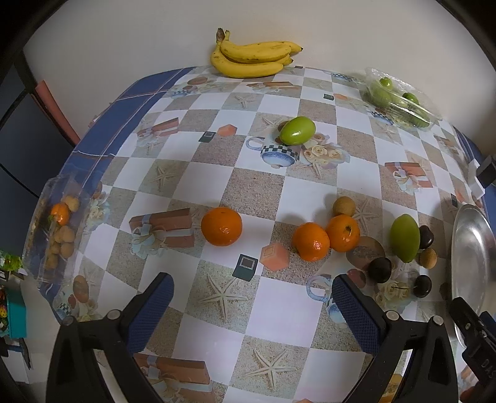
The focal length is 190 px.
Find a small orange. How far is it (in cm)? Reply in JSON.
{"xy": [221, 224], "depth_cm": 17.4}
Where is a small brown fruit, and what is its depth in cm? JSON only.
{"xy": [345, 205], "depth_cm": 18.5}
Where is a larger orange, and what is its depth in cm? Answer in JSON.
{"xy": [343, 231], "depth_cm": 16.5}
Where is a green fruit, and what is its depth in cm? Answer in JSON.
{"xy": [403, 234], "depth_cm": 15.5}
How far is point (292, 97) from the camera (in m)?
0.298
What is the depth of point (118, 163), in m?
0.273
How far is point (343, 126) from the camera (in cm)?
25.9
